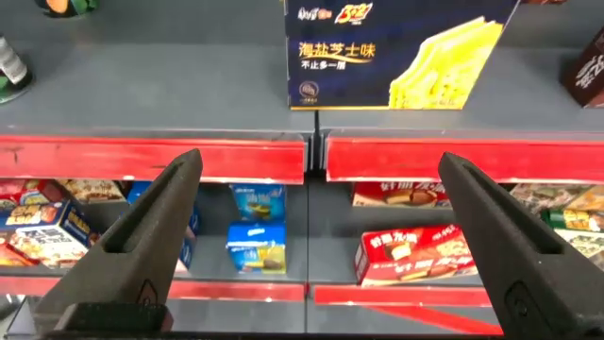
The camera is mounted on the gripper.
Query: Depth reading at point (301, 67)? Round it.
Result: Roughly 0.24 m.
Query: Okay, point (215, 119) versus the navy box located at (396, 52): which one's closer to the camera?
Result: The navy box located at (396, 52).
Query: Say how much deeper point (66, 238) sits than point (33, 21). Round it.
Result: Roughly 0.14 m.
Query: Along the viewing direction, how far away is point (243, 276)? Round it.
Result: Roughly 0.60 m.
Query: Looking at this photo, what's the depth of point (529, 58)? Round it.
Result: Roughly 0.32 m.
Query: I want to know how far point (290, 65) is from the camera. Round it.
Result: Roughly 0.24 m.
